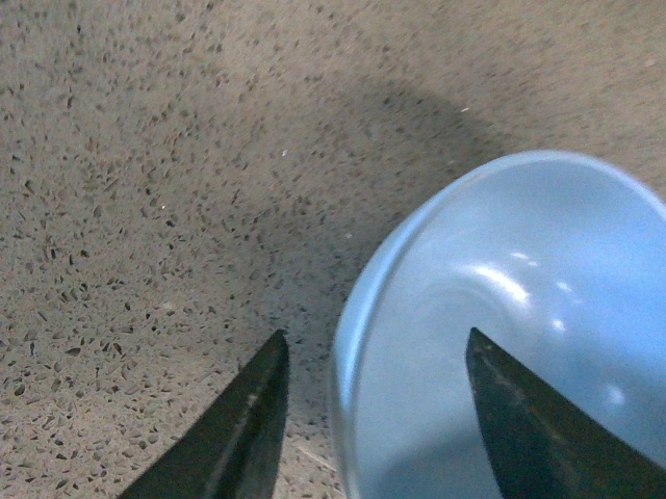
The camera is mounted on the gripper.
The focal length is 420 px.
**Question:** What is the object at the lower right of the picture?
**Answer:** It looks like a smooth, light blue bowl or similar rounded dish.

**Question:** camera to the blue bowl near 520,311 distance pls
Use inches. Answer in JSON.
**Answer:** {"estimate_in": 6.5}

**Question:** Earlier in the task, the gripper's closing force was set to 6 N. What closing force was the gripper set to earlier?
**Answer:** 6 N

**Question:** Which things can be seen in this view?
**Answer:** A light blue bowl, two dark gripper fingers, a speckled grey-brown surface

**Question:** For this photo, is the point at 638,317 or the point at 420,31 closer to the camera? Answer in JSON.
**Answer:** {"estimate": "point at 638,317"}

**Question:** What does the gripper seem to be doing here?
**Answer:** Reaching to grasp something by its rim

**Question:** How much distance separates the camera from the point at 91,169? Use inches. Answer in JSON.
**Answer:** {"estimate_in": 5.2}

